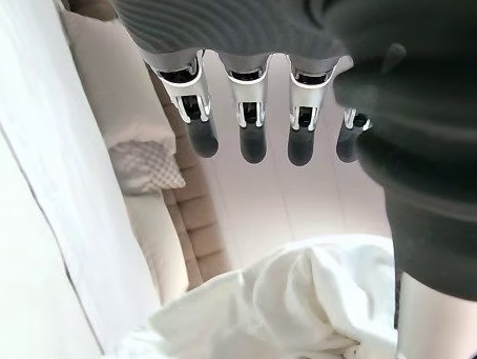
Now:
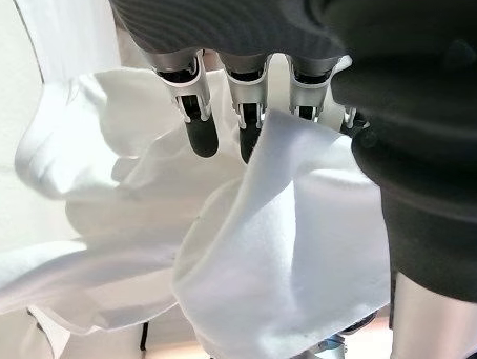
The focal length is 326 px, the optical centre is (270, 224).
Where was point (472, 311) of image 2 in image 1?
on the gripper
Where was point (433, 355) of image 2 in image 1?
on the gripper
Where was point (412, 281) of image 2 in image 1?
on the gripper
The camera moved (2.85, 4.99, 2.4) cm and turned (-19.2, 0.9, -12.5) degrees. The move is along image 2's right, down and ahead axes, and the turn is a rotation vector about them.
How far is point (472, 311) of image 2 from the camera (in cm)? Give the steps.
Same point in image 1: it moves with the camera, so can't triangulate
Estimated depth ≈ 6.6 cm
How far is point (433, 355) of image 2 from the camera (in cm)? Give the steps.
Same point in image 1: it moves with the camera, so can't triangulate
Estimated depth ≈ 7.7 cm
